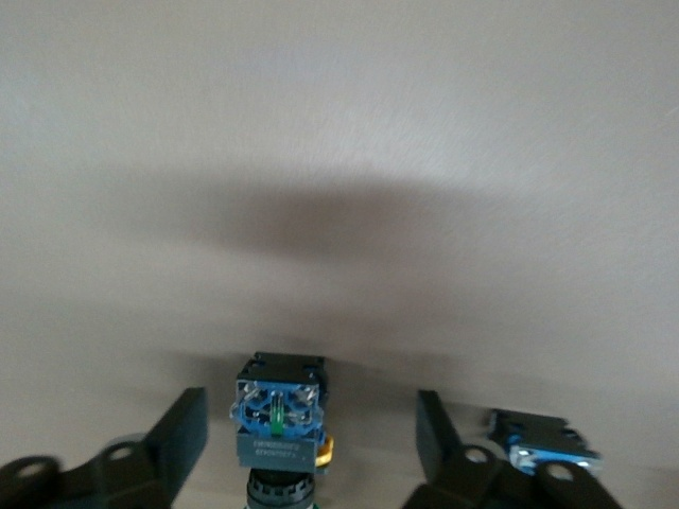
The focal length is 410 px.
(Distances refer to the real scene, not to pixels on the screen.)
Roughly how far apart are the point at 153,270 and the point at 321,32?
4.97 inches

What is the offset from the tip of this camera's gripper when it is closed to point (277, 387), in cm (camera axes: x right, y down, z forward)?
(-1.4, -0.9, -0.4)

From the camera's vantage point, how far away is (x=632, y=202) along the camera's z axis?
0.168 metres

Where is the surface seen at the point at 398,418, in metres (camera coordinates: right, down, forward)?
(0.026, 0.075, 0.190)

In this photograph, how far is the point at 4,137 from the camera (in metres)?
0.181

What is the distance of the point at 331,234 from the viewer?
0.178 metres

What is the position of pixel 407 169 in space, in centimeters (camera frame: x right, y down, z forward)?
(2.7, -3.6, 17.1)

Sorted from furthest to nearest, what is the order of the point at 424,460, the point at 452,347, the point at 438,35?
the point at 452,347 → the point at 438,35 → the point at 424,460

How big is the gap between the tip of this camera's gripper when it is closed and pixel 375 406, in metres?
0.038

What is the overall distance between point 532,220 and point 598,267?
0.117 feet

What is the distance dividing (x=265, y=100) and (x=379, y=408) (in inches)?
5.73

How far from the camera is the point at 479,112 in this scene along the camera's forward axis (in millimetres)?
166

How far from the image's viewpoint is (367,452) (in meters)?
0.194

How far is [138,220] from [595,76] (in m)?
0.200

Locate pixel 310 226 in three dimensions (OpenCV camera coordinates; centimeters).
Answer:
(-1.4, -1.3, 17.8)

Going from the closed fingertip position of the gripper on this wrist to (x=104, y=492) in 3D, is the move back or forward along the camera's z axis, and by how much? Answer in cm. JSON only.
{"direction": "back", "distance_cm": 6.8}

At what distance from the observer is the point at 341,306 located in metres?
0.183

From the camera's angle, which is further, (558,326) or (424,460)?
(558,326)

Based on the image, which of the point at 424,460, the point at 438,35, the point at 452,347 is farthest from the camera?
the point at 452,347

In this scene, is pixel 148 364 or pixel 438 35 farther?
pixel 148 364

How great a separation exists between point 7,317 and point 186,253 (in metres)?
0.096

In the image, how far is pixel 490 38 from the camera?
16.1 cm

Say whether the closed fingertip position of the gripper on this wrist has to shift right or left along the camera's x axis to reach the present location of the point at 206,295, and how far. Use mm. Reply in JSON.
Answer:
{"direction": "left", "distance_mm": 51}

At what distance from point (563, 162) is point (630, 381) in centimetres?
10.1

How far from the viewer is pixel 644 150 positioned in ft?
0.539

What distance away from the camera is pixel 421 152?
170mm

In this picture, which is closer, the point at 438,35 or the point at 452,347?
the point at 438,35
